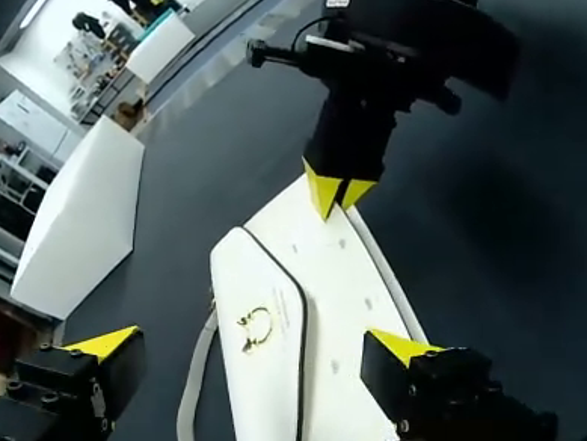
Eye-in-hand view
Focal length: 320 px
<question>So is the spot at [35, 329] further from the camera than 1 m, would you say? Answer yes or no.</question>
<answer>Yes.</answer>
